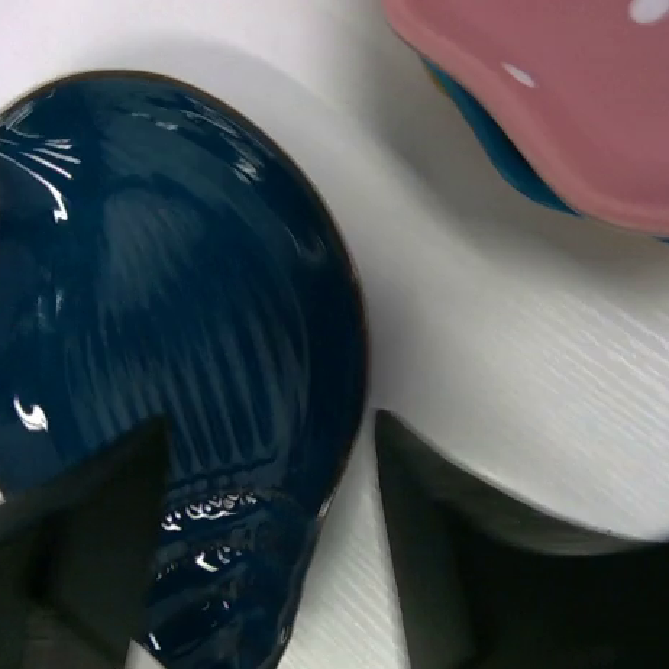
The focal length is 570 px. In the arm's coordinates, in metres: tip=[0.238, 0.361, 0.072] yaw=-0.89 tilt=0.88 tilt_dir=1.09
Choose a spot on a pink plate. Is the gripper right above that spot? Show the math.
Pink plate: at (621, 97)
Spot straight below the gripper: (305, 410)
Error right in the image ≈ 0.078 m
Error up in the image ≈ 0.067 m
Image right, in the arm's axes = (cos(yaw), sin(yaw)) = (cos(-0.89), sin(-0.89)) = (0.629, -0.777)
Image up, in the arm's axes = (-sin(yaw), cos(yaw)) = (0.777, 0.629)
Move = error right × image right + error up × image up = 0.078 × (0.629, -0.777) + 0.067 × (0.777, 0.629) = (0.101, -0.018) m
New position = tip + move = (0.238, 0.361) + (0.101, -0.018) = (0.339, 0.343) m
Length of the move = √(0.101² + (-0.018)²) = 0.103 m
Lined up (within 0.02 m)? 0.103 ≥ 0.02, so no
